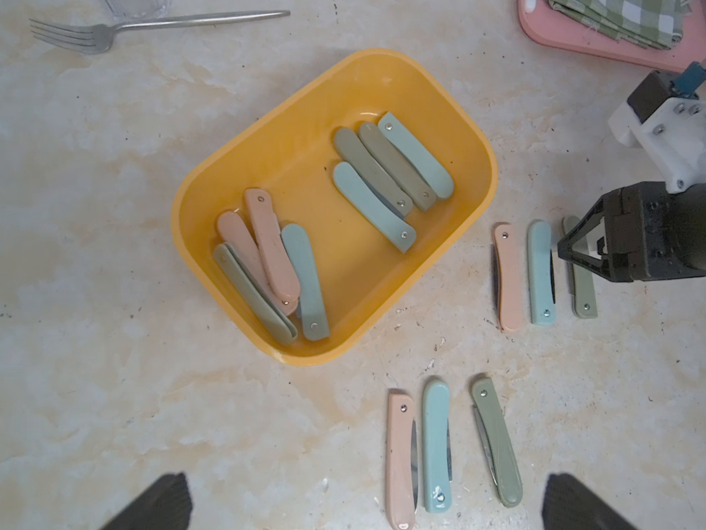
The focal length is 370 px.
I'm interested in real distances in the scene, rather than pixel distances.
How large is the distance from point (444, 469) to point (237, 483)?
0.16m

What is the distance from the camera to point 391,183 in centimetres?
34.7

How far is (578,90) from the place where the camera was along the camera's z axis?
43.0 cm

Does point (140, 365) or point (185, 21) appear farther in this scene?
point (185, 21)

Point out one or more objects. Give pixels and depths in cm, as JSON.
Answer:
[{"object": "storage box", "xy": [306, 111], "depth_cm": 31.8}, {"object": "blue knife", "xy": [540, 274], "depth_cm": 36.0}, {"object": "pink tray", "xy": [537, 31], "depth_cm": 42.8}]

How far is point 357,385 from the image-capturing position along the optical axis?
0.31 meters

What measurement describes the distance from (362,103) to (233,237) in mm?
174

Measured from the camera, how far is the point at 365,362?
31.6cm

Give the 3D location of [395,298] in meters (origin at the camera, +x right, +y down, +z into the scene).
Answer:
(0.031, 0.023, 0.269)

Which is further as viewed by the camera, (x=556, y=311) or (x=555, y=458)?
(x=556, y=311)

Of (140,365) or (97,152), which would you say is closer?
(140,365)

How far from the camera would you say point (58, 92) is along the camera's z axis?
1.059 ft

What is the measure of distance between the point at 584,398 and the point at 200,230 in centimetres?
36.7

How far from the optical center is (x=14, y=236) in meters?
0.29

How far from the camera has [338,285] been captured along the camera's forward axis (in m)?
0.32

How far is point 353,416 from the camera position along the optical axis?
305mm

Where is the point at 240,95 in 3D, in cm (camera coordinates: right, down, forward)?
(-10.6, -15.0, 35.3)

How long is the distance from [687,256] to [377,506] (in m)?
0.28
